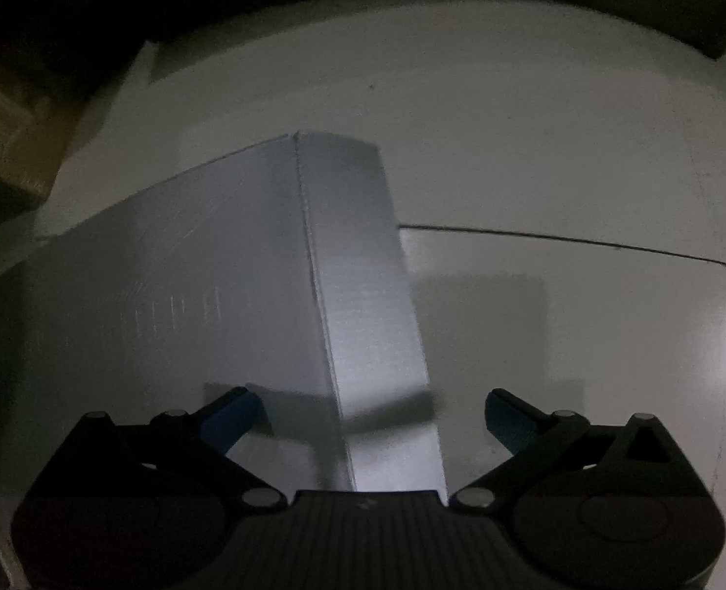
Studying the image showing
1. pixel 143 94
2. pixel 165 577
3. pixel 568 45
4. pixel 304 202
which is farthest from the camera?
pixel 143 94

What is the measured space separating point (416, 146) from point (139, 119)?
0.694 ft

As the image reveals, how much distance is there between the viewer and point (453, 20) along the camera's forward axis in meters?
0.19

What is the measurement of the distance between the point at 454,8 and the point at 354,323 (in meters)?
0.23

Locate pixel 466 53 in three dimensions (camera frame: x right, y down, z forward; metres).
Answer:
(0.062, -0.149, 0.179)

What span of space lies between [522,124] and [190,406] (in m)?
0.21

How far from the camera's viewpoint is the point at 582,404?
13.5 cm

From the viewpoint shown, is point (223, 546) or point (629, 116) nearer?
point (223, 546)

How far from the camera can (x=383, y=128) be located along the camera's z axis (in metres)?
0.17

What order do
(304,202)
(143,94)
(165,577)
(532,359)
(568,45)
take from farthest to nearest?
(143,94), (568,45), (532,359), (304,202), (165,577)

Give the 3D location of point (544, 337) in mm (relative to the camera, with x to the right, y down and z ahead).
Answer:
(80, 18, 143)

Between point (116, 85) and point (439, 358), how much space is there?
36.7 centimetres

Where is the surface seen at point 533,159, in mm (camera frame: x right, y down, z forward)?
(86, -70, 160)

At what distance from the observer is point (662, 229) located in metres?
0.14

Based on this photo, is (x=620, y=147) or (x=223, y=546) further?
(x=620, y=147)

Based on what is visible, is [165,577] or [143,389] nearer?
[165,577]

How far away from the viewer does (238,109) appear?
0.19 m

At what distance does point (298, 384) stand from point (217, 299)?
0.05 meters

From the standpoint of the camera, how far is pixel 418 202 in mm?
163

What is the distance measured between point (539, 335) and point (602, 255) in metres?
0.05

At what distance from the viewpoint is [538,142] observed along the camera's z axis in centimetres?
16.1

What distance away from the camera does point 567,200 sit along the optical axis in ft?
0.50

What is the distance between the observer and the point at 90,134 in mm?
232
